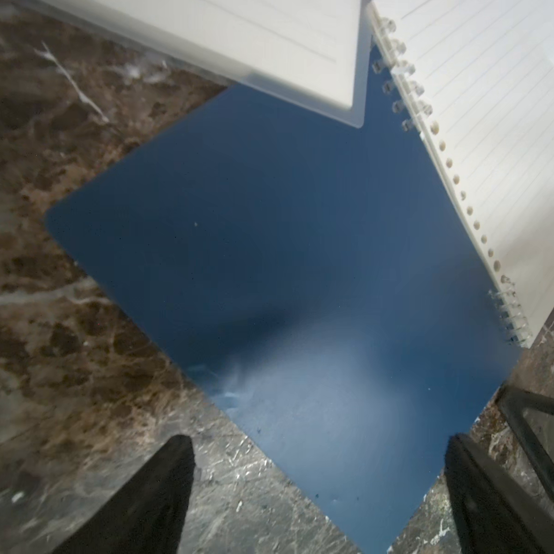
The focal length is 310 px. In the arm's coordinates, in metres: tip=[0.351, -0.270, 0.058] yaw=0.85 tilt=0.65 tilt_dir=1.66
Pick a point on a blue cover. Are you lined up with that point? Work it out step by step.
Blue cover: at (270, 235)
Going straight down, the gripper lands at: (271, 400)
Offset right in the image ≈ -0.001 m
Offset up in the image ≈ 0.066 m
Image right, in the arm's axes = (cos(yaw), sin(yaw)) = (cos(0.85), sin(0.85)) = (0.660, 0.751)
Image up, in the arm's axes = (-sin(yaw), cos(yaw)) = (-0.751, 0.660)
Move = offset right × image right + offset up × image up = -0.001 × (0.660, 0.751) + 0.066 × (-0.751, 0.660) = (-0.050, 0.043) m
Goal = tip + move = (0.351, -0.270) + (-0.050, 0.043) = (0.301, -0.227) m
Distance to move = √((-0.050)² + 0.043²) = 0.066 m
Lined up (within 0.02 m)? 0.066 ≥ 0.02, so no
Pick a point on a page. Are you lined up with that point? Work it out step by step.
Page: at (489, 52)
Going straight down, the gripper lands at: (271, 400)
Offset right in the image ≈ 0.135 m
Offset up in the image ≈ 0.174 m
Image right, in the arm's axes = (cos(yaw), sin(yaw)) = (cos(0.85), sin(0.85)) = (0.660, 0.751)
Image up, in the arm's axes = (-sin(yaw), cos(yaw)) = (-0.751, 0.660)
Move = offset right × image right + offset up × image up = 0.135 × (0.660, 0.751) + 0.174 × (-0.751, 0.660) = (-0.042, 0.216) m
Goal = tip + move = (0.351, -0.270) + (-0.042, 0.216) = (0.309, -0.054) m
Distance to move = √((-0.042)² + 0.216²) = 0.220 m
Lined up (within 0.02 m)? 0.220 ≥ 0.02, so no
